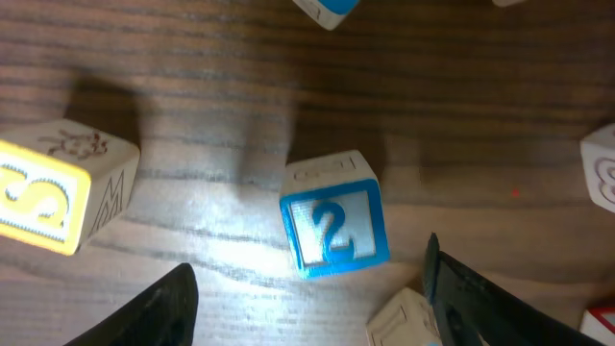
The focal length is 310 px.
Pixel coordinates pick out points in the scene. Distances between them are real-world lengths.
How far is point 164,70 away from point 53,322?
128mm

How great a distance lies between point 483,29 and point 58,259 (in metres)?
0.189

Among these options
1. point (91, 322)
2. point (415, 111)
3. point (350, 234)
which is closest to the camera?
point (350, 234)

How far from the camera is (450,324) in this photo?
79 millimetres

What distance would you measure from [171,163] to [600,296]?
7.81 inches

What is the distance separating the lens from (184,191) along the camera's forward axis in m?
0.123

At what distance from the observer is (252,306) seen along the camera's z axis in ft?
0.463

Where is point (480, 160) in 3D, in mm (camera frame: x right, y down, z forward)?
(69, -4, 121)

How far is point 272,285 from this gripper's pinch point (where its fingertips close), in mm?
48

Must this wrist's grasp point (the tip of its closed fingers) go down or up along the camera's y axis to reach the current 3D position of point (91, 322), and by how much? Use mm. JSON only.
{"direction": "down", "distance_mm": 35}

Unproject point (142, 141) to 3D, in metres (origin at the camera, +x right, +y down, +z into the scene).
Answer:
(-0.061, -0.011, 0.116)

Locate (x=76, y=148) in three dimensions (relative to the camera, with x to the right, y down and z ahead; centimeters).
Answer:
(-7.2, -0.7, 9.7)

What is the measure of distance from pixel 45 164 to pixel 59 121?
0.030 metres

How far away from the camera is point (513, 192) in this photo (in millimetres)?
126

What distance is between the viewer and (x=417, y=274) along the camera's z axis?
137mm

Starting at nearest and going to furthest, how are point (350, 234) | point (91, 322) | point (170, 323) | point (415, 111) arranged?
point (170, 323) → point (350, 234) → point (415, 111) → point (91, 322)

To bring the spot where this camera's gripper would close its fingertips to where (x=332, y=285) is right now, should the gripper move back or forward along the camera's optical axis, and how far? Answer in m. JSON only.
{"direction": "forward", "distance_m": 0.043}

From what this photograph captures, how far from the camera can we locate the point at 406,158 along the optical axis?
0.120m

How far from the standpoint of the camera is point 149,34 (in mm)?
104

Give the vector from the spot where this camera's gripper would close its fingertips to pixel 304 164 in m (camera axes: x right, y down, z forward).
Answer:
(0.000, -0.037, 0.019)

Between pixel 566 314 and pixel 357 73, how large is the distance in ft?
0.496

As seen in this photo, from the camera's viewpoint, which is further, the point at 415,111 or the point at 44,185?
the point at 415,111

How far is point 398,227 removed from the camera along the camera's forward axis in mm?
130

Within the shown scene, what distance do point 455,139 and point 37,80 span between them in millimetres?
153

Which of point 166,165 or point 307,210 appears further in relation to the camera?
point 166,165

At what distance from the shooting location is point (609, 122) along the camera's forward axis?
4.61 inches

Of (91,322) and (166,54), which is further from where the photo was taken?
(91,322)
